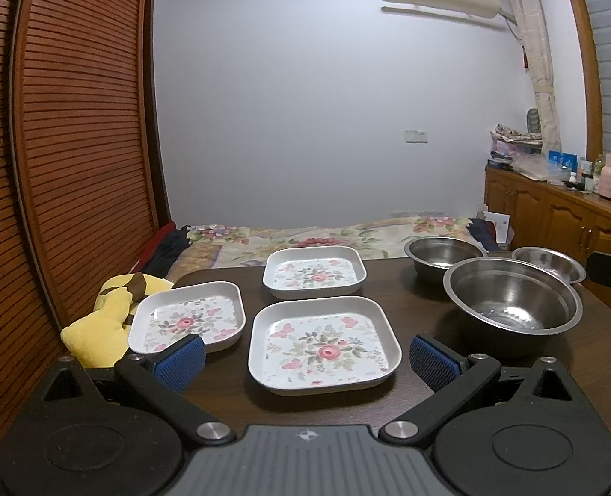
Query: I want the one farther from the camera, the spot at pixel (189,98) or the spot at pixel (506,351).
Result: The spot at pixel (189,98) is farther.
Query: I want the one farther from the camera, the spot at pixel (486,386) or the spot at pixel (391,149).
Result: The spot at pixel (391,149) is farther.
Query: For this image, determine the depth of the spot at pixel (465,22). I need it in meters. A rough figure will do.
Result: I'd say 1.7m.
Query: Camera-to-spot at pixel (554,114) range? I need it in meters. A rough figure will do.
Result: It's 1.5m away.
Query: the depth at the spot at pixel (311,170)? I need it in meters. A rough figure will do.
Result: 2.2m or so.
